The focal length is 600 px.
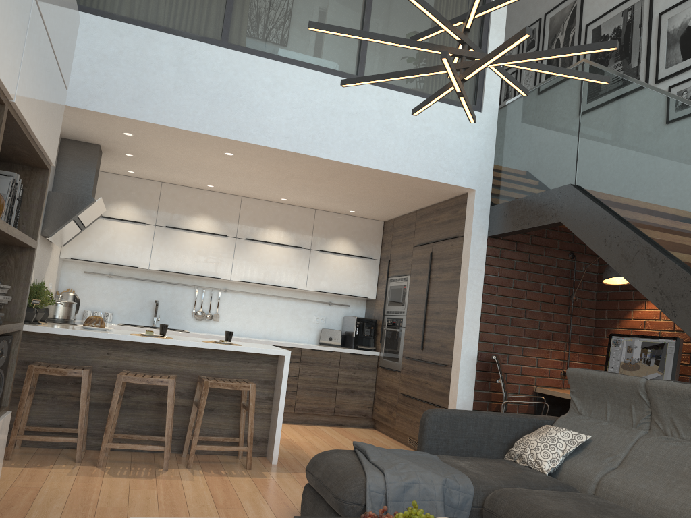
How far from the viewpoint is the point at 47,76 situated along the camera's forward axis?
8.13 feet

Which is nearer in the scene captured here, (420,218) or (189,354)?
(189,354)

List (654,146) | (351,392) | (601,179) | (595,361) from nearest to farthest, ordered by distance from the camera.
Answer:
(654,146) → (601,179) → (595,361) → (351,392)

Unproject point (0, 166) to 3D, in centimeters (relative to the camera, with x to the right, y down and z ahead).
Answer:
(-165, -44, 287)

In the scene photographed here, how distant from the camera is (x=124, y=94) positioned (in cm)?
435

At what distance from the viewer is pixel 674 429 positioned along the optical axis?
3.06m

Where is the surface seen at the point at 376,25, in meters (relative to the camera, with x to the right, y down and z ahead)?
(0.27, -1.99, 5.10)

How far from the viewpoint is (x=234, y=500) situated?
3496mm

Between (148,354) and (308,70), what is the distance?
8.36 ft

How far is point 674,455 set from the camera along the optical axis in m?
2.92

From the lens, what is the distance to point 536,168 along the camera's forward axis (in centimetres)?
478

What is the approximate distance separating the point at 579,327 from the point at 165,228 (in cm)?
426

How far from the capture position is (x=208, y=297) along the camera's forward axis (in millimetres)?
6779

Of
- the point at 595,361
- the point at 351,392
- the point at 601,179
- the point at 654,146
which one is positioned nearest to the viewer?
the point at 654,146

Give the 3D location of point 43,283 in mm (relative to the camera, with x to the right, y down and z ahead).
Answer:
(-2350, 192, 4656)

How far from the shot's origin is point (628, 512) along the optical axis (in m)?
2.65

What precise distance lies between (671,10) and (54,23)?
197 inches

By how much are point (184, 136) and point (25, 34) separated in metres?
2.63

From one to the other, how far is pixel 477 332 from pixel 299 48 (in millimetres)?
2795

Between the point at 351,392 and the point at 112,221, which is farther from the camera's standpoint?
the point at 351,392

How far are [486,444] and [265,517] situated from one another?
1371 mm

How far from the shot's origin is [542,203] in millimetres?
4565

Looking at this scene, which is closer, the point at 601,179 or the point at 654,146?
the point at 654,146
